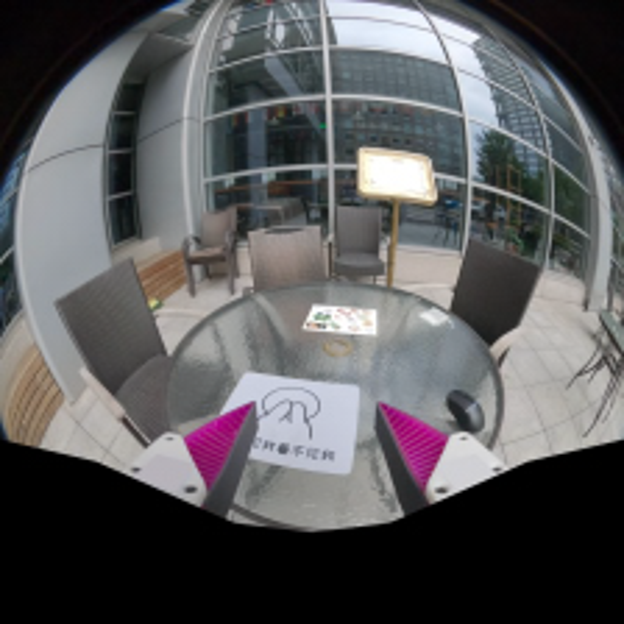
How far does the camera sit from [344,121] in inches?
88.75

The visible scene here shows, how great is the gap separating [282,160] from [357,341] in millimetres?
2955

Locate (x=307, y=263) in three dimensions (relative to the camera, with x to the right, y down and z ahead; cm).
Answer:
(-3.2, -32.3, 162.2)

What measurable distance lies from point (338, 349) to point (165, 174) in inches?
138.52

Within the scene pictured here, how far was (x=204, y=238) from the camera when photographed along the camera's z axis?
299.5 cm

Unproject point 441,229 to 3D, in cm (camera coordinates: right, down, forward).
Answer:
(171.7, -108.4, 279.1)

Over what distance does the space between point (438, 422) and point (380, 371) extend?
0.187 meters

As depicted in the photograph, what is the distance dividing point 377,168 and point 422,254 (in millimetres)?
2005

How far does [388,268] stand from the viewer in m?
1.392

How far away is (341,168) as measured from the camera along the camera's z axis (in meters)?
2.569

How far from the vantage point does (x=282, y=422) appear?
1.404 ft

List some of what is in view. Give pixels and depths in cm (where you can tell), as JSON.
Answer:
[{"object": "glass worktop", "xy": [196, 357]}, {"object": "white mouse mat", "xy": [291, 430], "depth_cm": 41.0}]

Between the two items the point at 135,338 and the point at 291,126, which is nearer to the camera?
the point at 135,338

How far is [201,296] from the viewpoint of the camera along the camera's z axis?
2819 mm

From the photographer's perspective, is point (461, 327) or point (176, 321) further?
point (176, 321)

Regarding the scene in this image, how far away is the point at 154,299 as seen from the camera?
259.8 cm

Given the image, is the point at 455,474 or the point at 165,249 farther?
the point at 165,249

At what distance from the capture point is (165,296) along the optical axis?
2.826 metres
